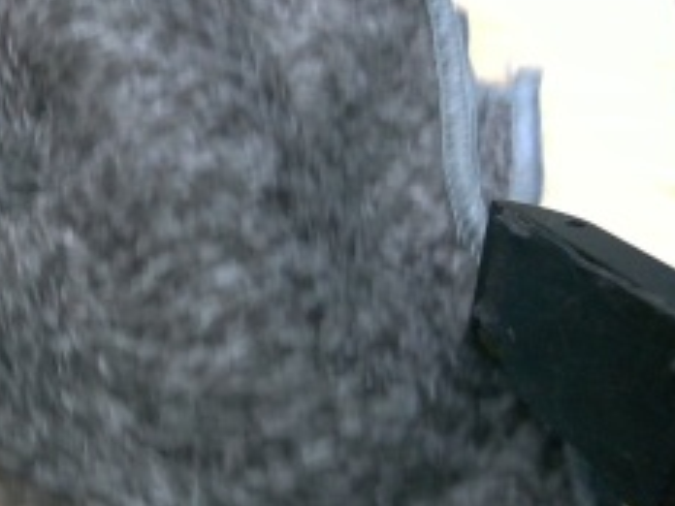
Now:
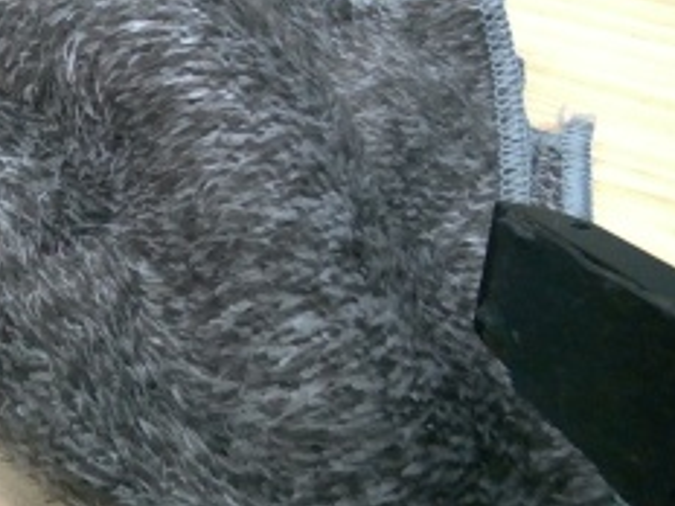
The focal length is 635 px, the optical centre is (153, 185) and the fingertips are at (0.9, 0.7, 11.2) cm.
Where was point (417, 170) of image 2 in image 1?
[355, 120]
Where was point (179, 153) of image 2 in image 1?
[96, 112]
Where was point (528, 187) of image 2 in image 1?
[472, 139]
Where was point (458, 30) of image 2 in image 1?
out of view
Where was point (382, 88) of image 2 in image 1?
[318, 45]
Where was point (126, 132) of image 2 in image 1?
[47, 96]
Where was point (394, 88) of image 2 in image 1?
[330, 44]
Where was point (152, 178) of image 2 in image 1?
[74, 142]
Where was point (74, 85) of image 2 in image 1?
out of view
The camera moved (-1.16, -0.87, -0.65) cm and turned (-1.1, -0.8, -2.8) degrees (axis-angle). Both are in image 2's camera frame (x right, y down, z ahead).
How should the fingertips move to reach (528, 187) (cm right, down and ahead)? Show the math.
Match in image 1: (472, 139)
Lens distortion: small
Corrected for the turn = (472, 139) rotated by (1.1, 0.8, 2.8) degrees = (486, 142)
Shift in y = 142 - 187 = -45 px
Pixels from centre = 142 - 185 = -43 px
Depth = (focal length · move down - pixels from centre · move ahead) / shift = (635 · (-0.87) - (-43) · (-0.65)) / (-45) = (-552.45 - 27.95) / (-45) = -580.4 / (-45) = 12.9 cm
Right of the camera = (x - centre x) · depth / focal length = (528 - 153) · 12.9 / 635 = 7.6 cm
Down from the camera = (y - centre y) · depth / focal length = (187 - 185) · 12.9 / 635 = 0.0 cm
Offset = (right, down, depth) - fingertips = (7.6, 0.0, 12.9) - (0.9, 0.7, 11.2) = (6.7, -0.7, 1.7) cm
Is that point where the fingertips would close? no
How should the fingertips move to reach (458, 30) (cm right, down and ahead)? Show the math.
Match in image 1: out of view, so can't triangulate
Estimated depth ≈ 15.2 cm
Right of the camera = (x - centre x) · depth / focal length = (458 - 153) · 15.2 / 635 = 7.3 cm
Down from the camera = (y - centre y) · depth / focal length = (30 - 185) · 15.2 / 635 = -3.7 cm
Offset = (right, down, depth) - fingertips = (7.3, -3.7, 15.2) - (0.9, 0.7, 11.2) = (6.4, -4.4, 4.0) cm
Is that point where the fingertips would close? no
